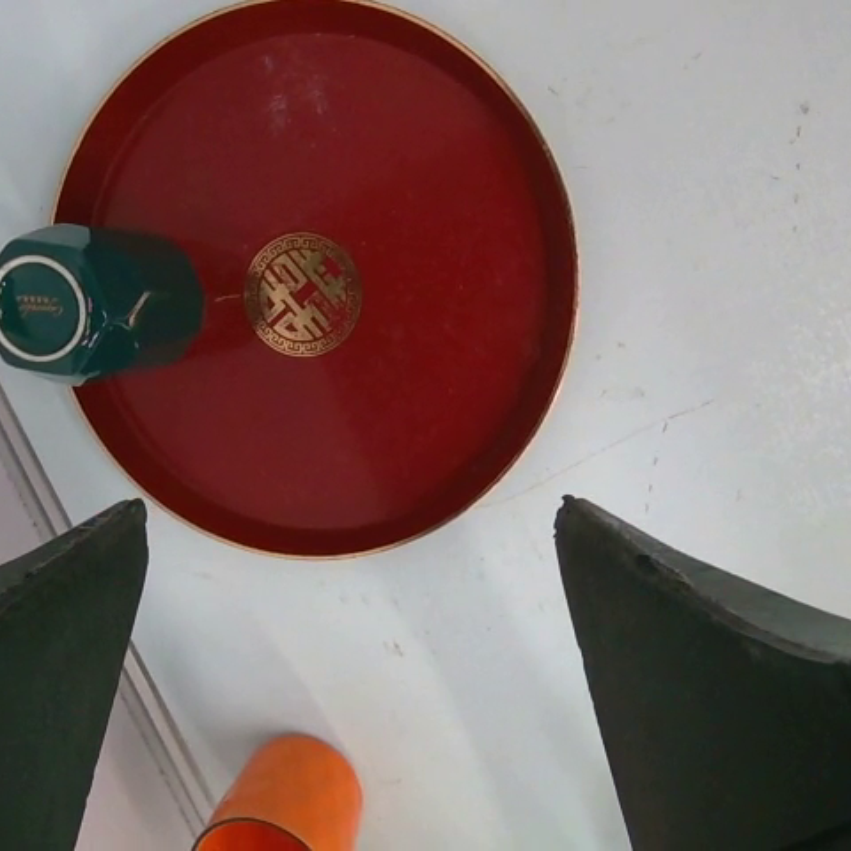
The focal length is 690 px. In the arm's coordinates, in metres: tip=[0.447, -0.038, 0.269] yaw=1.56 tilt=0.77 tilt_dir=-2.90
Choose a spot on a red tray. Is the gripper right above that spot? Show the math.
Red tray: at (408, 178)
Going straight down, the gripper lands at: (461, 398)
Gap right in the picture ≈ -0.029 m
Gap up in the picture ≈ 0.121 m
Picture right, in the arm's axes = (cos(yaw), sin(yaw)) = (cos(1.56), sin(1.56)) = (0.011, 1.000)
Picture up, in the arm's axes = (-sin(yaw), cos(yaw)) = (-1.000, 0.011)
Move = gap right * picture right + gap up * picture up = -0.029 * (0.011, 1.000) + 0.121 * (-1.000, 0.011) = (-0.121, -0.028) m
Goal = tip + move = (0.447, -0.038) + (-0.121, -0.028) = (0.326, -0.066) m
Length of the move = sqrt((-0.121)^2 + (-0.028)^2) = 0.124 m
Lined up (within 0.02 m)? 0.124 >= 0.02, so no
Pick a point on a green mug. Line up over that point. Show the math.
Green mug: at (80, 307)
Going straight down, the gripper lands at: (461, 398)
Gap right in the picture ≈ -0.158 m
Gap up in the picture ≈ 0.049 m
Picture right, in the arm's axes = (cos(yaw), sin(yaw)) = (cos(1.56), sin(1.56)) = (0.011, 1.000)
Picture up, in the arm's axes = (-sin(yaw), cos(yaw)) = (-1.000, 0.011)
Move = gap right * picture right + gap up * picture up = -0.158 * (0.011, 1.000) + 0.049 * (-1.000, 0.011) = (-0.051, -0.157) m
Goal = tip + move = (0.447, -0.038) + (-0.051, -0.157) = (0.396, -0.195) m
Length of the move = sqrt((-0.051)^2 + (-0.157)^2) = 0.165 m
Lined up before the move (within 0.02 m)? 0.165 >= 0.02, so no
